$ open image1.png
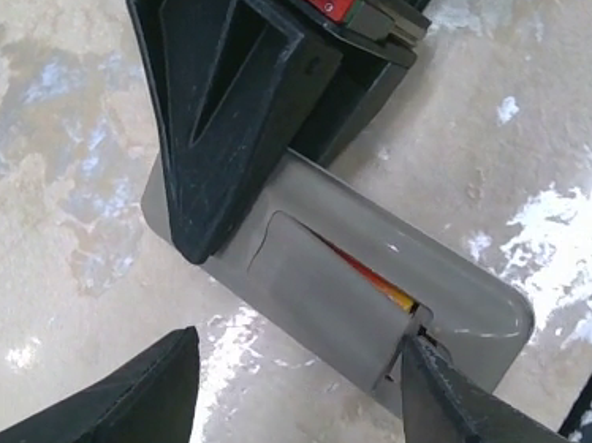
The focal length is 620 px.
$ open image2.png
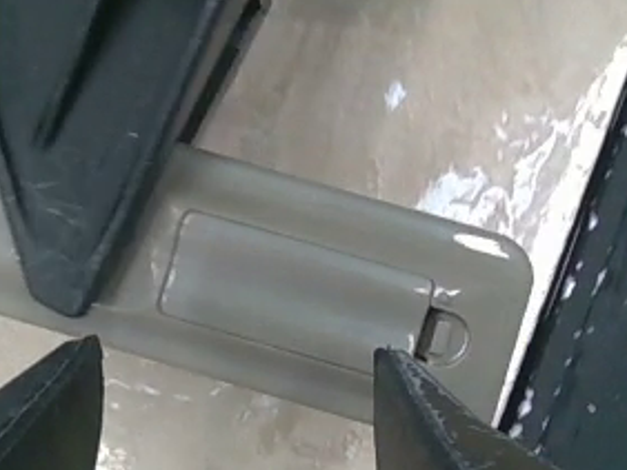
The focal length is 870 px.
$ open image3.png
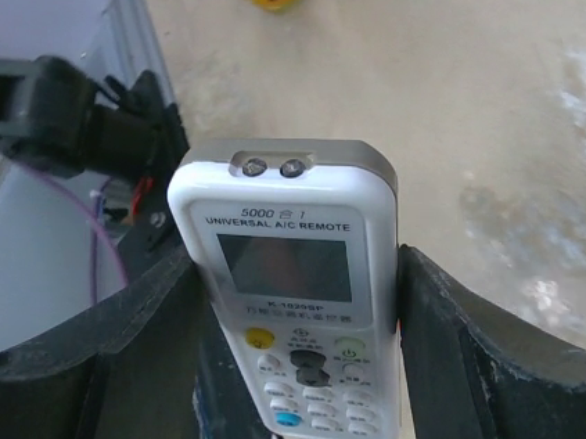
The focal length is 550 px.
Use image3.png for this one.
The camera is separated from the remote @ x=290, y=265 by 121 millimetres.
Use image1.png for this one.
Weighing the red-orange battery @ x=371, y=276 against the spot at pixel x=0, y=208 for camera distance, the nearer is the red-orange battery @ x=371, y=276.
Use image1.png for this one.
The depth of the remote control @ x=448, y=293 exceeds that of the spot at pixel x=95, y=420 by 71 millimetres.
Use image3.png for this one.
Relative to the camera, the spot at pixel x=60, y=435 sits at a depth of 60 millimetres.
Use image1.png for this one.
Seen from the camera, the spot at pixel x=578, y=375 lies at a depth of 211 millimetres.
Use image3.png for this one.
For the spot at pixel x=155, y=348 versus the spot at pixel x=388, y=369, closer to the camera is the spot at pixel x=155, y=348.
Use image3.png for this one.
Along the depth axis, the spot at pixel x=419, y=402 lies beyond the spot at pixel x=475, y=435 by 38 millimetres.
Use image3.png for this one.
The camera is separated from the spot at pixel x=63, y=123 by 428 millimetres.
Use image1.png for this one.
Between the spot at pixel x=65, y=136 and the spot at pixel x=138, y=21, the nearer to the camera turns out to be the spot at pixel x=138, y=21.
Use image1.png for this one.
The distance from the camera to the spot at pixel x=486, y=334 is 158 millimetres.
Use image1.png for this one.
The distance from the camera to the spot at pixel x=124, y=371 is 115 millimetres.
